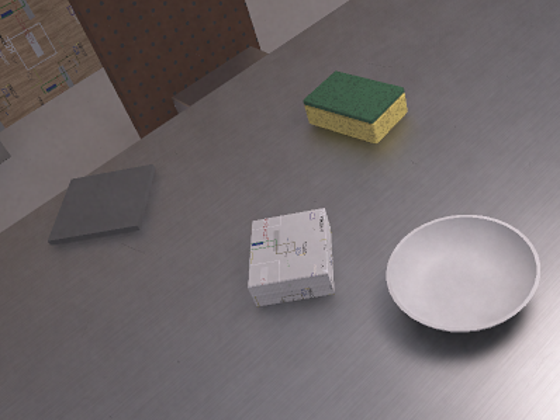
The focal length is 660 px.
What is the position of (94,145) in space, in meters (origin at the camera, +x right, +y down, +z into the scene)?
(-0.659, -0.230, 2.445)

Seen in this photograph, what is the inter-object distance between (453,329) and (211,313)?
0.718 feet

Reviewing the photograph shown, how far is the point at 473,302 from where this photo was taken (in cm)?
51.4

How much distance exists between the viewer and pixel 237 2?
213.8 cm

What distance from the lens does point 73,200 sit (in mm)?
753

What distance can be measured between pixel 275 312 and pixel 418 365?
137mm

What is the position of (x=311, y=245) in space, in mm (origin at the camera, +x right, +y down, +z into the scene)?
(28, 31, 574)

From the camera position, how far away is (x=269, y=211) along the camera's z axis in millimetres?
665

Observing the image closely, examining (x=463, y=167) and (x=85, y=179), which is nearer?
(x=463, y=167)

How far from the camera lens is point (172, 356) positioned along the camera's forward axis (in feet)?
1.850

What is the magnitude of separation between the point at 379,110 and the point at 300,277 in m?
0.225

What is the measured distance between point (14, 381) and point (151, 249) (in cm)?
17.0

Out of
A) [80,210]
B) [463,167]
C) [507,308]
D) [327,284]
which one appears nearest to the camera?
[507,308]

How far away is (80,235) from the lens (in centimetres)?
70.5

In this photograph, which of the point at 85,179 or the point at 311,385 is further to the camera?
the point at 85,179

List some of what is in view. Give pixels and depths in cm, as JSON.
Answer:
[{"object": "box", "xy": [290, 257], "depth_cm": 57.0}, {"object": "sponge", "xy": [356, 106], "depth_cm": 69.9}, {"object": "bowl", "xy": [463, 273], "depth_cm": 53.8}, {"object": "tile", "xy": [103, 205], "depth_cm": 73.2}]

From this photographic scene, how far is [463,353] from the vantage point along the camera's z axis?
0.488 metres

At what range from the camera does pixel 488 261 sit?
53.9 cm
